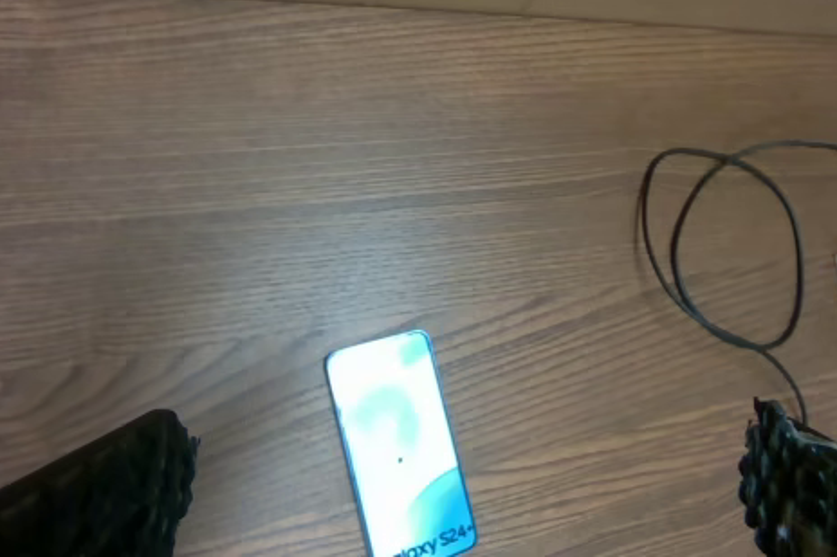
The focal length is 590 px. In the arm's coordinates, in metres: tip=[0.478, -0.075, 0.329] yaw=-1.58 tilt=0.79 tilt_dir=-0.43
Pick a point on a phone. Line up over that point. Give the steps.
Phone: at (410, 491)
Spot straight below the gripper: (279, 395)
Error right in the image ≈ 0.092 m
Error up in the image ≈ -0.063 m
Image right, in the arm's axes = (cos(yaw), sin(yaw)) = (cos(-1.58), sin(-1.58)) = (-0.009, -1.000)
Image up, in the arm's axes = (-sin(yaw), cos(yaw)) = (1.000, -0.009)
Move = error right × image right + error up × image up = 0.092 × (-0.009, -1.000) + (-0.063) × (1.000, -0.009) = (-0.064, -0.091) m
New position = tip + move = (0.478, -0.075) + (-0.064, -0.091) = (0.414, -0.166) m
Distance to move = √((-0.064)² + (-0.091)²) = 0.111 m
Already lined up (within 0.02 m)? 0.111 ≥ 0.02, so no
